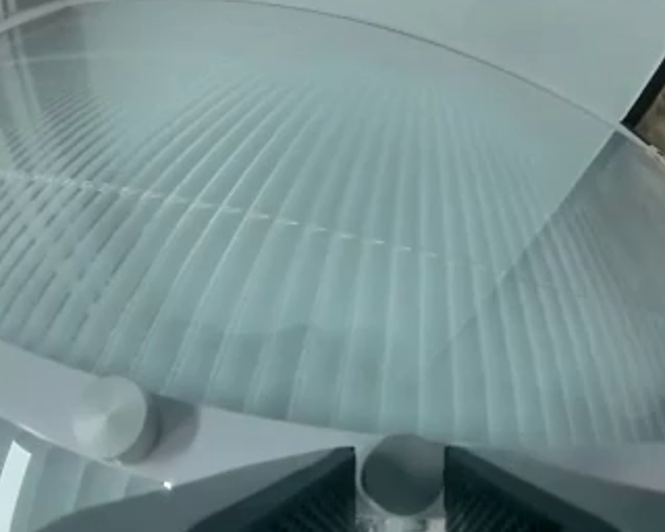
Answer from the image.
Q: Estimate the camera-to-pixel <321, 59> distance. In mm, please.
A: 527
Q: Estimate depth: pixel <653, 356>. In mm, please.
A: 197
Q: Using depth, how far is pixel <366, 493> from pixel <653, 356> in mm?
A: 314
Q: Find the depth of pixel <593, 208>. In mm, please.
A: 361
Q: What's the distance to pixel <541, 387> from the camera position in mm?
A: 171
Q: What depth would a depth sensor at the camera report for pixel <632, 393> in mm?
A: 168
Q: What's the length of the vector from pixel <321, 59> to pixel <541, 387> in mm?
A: 602
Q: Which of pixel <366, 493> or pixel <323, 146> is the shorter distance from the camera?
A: pixel <366, 493>
